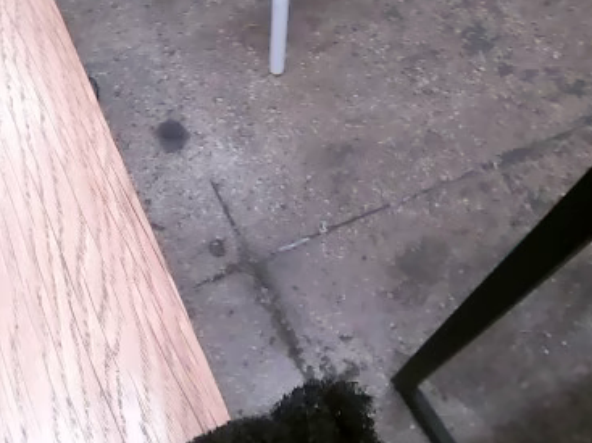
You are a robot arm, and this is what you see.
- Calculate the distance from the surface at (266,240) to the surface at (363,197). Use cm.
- 15.4 cm.
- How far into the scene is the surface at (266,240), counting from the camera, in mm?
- 778 mm.
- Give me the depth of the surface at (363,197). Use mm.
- 805 mm.
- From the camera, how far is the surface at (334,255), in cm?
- 77.3 cm.
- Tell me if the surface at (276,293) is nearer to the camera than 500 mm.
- No.
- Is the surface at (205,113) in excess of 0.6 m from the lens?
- Yes.
